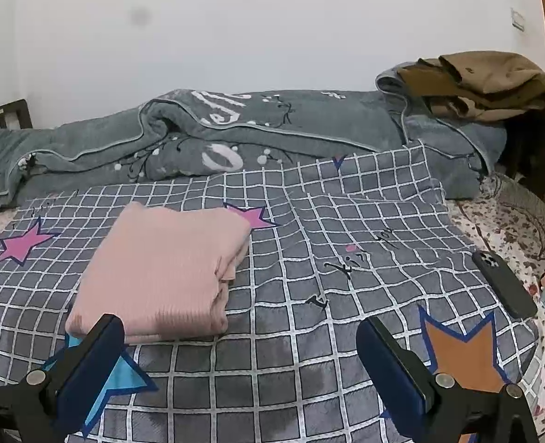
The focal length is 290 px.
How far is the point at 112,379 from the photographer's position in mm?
231

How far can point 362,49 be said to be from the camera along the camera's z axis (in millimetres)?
853

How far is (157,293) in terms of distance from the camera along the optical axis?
27.4 centimetres

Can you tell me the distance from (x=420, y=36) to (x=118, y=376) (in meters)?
1.27

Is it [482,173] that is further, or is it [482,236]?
[482,173]

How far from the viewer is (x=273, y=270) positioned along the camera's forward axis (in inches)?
14.54

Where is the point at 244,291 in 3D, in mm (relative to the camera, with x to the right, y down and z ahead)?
(-33, 84, 336)

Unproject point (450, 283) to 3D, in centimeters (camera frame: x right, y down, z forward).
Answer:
(24.1, 7.7, 32.4)

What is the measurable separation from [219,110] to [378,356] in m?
0.76

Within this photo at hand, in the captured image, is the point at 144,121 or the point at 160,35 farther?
the point at 160,35

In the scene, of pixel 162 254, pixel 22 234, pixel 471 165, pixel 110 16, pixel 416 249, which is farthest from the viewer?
pixel 110 16

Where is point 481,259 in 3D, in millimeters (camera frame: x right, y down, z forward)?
(338, 54, 369)

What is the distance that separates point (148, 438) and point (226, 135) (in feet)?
2.02

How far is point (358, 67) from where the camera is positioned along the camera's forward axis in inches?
34.78

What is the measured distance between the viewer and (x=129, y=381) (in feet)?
0.76

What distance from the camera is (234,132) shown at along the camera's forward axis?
0.65 m

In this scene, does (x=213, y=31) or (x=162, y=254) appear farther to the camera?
(x=213, y=31)

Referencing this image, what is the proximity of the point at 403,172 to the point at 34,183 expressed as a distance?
949mm

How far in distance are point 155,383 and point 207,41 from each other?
101.7 cm

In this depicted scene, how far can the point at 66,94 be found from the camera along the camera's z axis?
0.91 m

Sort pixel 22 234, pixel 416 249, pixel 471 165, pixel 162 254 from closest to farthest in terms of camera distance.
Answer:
pixel 162 254
pixel 416 249
pixel 22 234
pixel 471 165

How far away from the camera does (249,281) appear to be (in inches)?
14.01

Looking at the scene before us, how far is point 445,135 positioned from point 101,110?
46.92 inches
